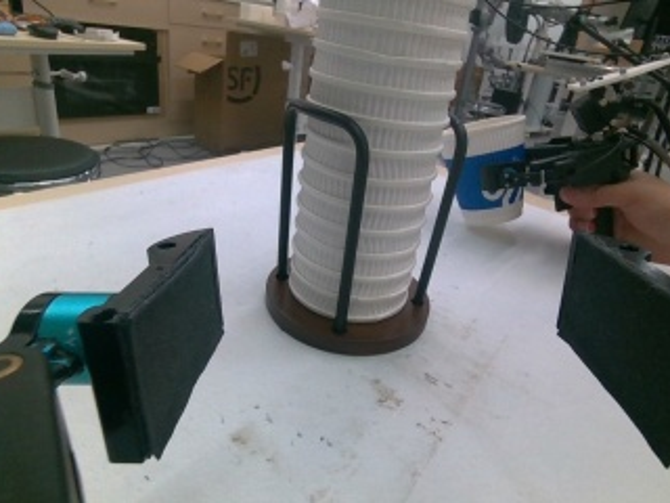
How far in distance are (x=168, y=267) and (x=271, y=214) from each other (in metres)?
0.342

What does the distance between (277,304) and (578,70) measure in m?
1.517

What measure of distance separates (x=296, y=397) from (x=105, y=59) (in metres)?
2.634

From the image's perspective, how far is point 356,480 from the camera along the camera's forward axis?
186 mm

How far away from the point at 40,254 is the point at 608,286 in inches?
13.20

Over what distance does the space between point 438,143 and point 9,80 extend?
2100mm

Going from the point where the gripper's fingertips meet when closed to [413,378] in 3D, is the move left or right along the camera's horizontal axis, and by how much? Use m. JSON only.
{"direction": "right", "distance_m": 0.029}

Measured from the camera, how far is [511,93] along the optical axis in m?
4.085

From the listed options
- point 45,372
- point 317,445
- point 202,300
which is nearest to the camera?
point 45,372

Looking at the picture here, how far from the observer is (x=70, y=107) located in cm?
230.0

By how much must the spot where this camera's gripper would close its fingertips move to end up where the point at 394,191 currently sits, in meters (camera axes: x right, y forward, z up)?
(0.016, 0.119, 0.037)

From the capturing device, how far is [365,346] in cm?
25.4

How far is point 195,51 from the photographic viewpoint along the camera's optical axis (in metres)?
2.685

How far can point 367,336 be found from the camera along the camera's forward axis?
0.838 ft

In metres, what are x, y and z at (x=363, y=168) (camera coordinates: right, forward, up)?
(0.013, 0.212, 0.039)

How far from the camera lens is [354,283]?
0.827ft

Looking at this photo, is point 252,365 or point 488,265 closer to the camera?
point 252,365

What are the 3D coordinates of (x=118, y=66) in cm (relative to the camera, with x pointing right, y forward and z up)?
(-113.9, 240.2, 97.6)

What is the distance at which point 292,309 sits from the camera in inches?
10.65

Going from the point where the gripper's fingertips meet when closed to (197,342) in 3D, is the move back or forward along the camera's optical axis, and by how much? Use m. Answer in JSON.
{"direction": "back", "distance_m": 0.023}

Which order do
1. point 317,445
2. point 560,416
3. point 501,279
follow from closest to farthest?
1. point 317,445
2. point 560,416
3. point 501,279

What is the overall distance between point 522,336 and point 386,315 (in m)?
0.098

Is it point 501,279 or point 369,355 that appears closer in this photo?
point 369,355

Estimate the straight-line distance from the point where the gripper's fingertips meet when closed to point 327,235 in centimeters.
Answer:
13.6

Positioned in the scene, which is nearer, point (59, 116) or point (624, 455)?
point (624, 455)

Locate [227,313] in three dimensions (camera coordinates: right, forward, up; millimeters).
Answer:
(-65, 276, -37)

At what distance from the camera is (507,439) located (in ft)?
0.706
